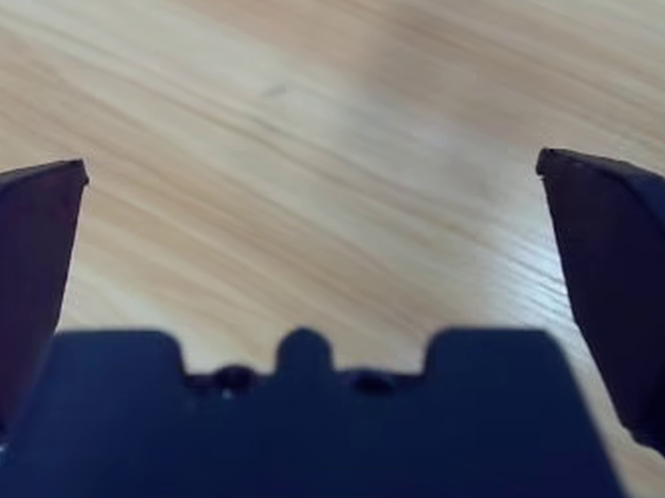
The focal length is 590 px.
Prompt: Depth difference? the spot at pixel (527, 252) vs. the spot at pixel (50, 211). (Unit: meters) Answer in JSON.
Response: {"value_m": 0.184}

Prompt: Depth difference? the spot at pixel (143, 18) vs. the spot at pixel (471, 340). (Unit: meters) Answer in JSON.
Response: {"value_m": 0.259}

Prompt: Tell me the distance between the camera and the spot at pixel (137, 34). (Unit: meters) Answer in JSON.
Response: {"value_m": 0.320}

Prompt: how far away is the spot at pixel (203, 181) from the camera in this shot
(Unit: meters) Answer in JSON.
Response: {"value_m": 0.318}

Prompt: Find the depth of the spot at pixel (54, 88). (Unit: meters) Answer in JSON.
Response: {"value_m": 0.334}

